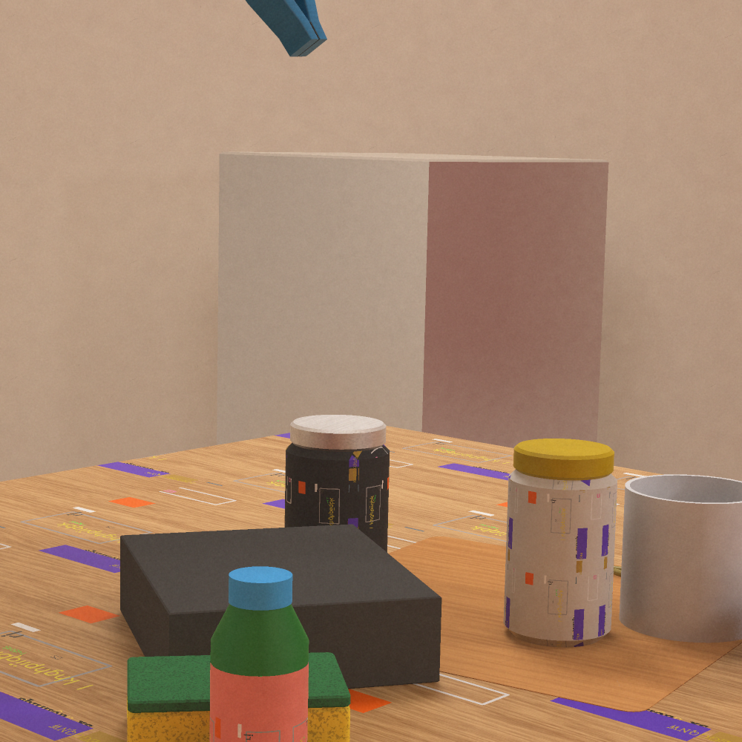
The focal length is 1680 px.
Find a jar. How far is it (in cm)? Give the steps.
Position in the image: (338, 474)
Edge pixels: (285, 481), (388, 484)
Span in pixels = √((388 − 285)² + (484 − 481)²) = 103 px
Actual span ≈ 7.2 cm
Distance from the camera = focal length × actual span / span in pixels = 1680 × 7.2 / 103 = 117.4 cm
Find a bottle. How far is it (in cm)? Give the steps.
Position in the image: (259, 662)
Edge pixels: (211, 653), (308, 654)
Span in pixels = √((308 − 211)² + (654 − 653)²) = 97 px
Actual span ≈ 4.5 cm
Distance from the camera = focal length × actual span / span in pixels = 1680 × 4.5 / 97 = 77.9 cm
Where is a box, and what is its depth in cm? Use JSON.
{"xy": [329, 596], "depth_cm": 94.5}
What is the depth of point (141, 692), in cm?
83.3
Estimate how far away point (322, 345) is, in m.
2.760
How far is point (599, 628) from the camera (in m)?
1.030
